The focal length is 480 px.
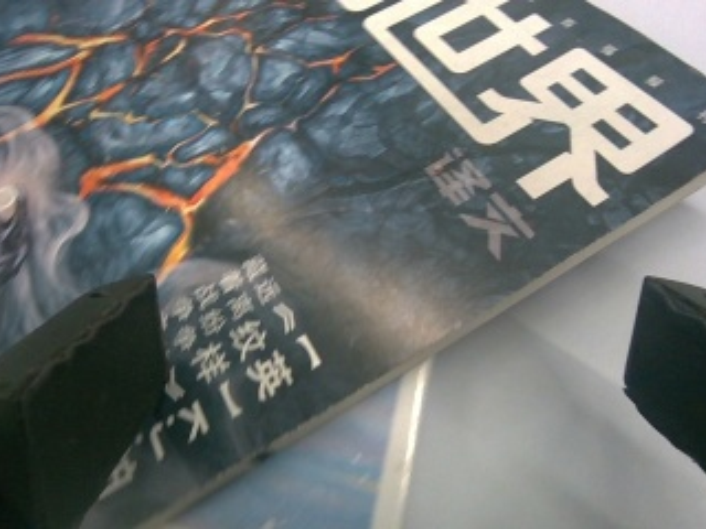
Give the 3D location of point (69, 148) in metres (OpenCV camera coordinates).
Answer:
(-0.069, -0.028, 0.116)

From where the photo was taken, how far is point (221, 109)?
11.8 centimetres

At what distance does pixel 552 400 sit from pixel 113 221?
10.6 centimetres

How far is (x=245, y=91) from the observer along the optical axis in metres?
0.121

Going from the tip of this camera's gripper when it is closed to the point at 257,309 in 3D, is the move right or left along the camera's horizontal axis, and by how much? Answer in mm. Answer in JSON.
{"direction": "left", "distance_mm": 27}

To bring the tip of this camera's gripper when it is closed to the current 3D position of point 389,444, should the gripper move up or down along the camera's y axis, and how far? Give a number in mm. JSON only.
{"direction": "down", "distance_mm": 32}

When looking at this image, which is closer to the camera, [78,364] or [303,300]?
[78,364]

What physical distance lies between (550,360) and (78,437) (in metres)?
0.098

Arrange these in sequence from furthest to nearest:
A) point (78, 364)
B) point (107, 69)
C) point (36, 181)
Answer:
point (107, 69) > point (36, 181) > point (78, 364)

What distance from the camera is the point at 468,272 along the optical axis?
3.54 inches

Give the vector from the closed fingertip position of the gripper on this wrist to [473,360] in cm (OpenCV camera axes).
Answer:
(2.1, 1.7, 0.4)

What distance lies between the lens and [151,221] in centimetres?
10.1

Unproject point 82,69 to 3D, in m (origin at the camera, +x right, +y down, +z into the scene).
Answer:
(-0.076, -0.055, 0.134)

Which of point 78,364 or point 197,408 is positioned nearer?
point 78,364

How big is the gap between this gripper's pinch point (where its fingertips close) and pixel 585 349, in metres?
0.049

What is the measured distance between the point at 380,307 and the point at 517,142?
48 millimetres

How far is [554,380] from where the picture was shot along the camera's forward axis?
113 mm

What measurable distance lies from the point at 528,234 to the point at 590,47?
0.202 ft

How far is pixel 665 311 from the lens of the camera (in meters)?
0.076

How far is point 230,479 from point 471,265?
63mm

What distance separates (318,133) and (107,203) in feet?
0.161

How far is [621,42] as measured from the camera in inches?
4.72

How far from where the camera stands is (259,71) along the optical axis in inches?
4.94

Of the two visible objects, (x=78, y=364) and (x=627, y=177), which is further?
(x=627, y=177)

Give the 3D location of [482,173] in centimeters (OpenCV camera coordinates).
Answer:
(2.7, -1.9, 10.0)

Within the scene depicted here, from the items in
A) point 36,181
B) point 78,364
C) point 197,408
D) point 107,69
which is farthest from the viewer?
point 107,69

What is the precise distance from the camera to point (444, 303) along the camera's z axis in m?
0.088
